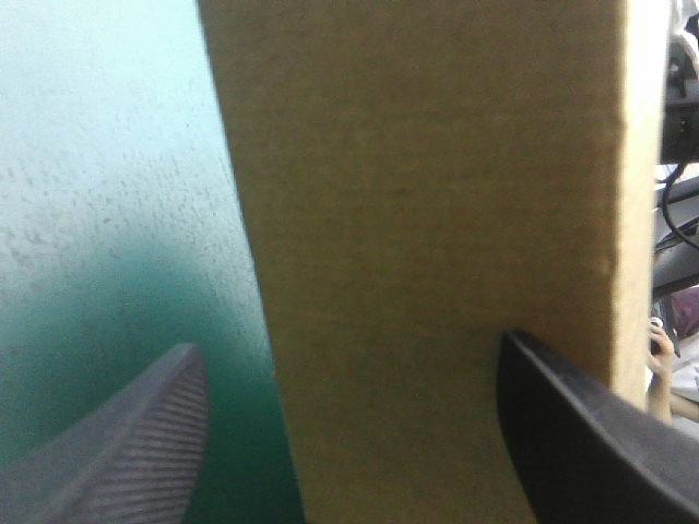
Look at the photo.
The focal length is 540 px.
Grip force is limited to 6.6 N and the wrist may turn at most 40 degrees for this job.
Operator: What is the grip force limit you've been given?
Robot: 6.6 N
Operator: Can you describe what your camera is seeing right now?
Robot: A plain brown, box-like object fills much of the view, in front of a blue-green surface on the left. Two dark, blurry gripper fingers reach in from the bottom. Along the right edge there is a cluttered background with some black items and a cable.
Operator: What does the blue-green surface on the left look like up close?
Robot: It has a fine, grainy speckle and fades from pale to darker toward the bottom.
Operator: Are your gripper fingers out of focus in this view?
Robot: Yes, they're blurry.
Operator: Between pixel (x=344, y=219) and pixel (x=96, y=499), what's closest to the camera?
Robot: pixel (x=96, y=499)
